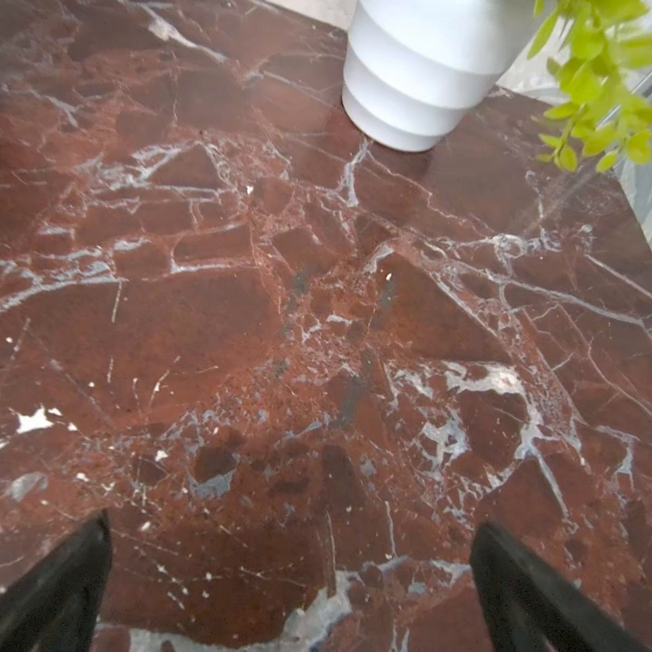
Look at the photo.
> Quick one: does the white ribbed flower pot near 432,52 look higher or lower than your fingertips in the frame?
Higher.
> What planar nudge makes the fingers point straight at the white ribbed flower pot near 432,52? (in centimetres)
Right 9.1 cm, up 12.7 cm.
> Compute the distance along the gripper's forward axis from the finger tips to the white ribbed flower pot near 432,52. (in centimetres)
Approx. 20.4 cm.
